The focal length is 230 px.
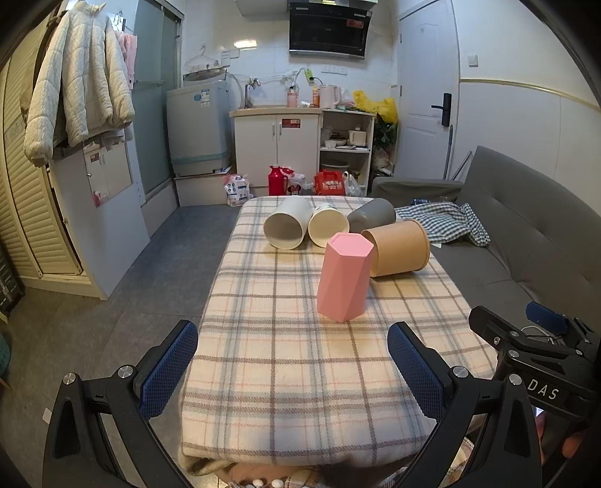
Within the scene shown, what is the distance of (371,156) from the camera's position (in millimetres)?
2047

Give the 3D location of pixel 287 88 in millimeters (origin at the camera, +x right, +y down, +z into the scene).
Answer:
(-42, -1618, 1777)

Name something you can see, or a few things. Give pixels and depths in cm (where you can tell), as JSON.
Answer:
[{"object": "brown cup", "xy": [399, 248], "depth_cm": 30.5}, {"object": "plaid cloth", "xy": [301, 360], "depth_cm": 23.1}, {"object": "cream cup", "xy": [329, 229]}, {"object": "grey cup", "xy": [371, 216], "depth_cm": 38.8}, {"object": "white cup", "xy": [287, 227], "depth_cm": 41.5}, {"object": "pink cup", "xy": [345, 277], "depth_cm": 24.4}]

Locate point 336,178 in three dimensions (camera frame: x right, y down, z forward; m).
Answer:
(0.368, -0.653, 1.814)

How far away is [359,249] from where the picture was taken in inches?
9.48

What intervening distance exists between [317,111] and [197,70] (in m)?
1.285

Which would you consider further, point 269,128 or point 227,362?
point 269,128

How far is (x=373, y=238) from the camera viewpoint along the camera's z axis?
12.76 inches

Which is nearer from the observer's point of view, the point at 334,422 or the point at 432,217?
the point at 334,422

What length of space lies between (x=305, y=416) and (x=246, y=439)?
0.059m

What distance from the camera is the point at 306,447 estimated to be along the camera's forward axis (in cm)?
15.2

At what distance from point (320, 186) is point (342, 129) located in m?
0.660

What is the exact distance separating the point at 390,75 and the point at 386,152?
0.875 m

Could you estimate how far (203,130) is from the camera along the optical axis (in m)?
1.543

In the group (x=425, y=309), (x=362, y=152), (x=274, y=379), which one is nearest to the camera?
(x=274, y=379)

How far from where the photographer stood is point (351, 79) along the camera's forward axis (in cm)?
171.6

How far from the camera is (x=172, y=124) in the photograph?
1479mm

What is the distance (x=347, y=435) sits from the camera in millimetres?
160
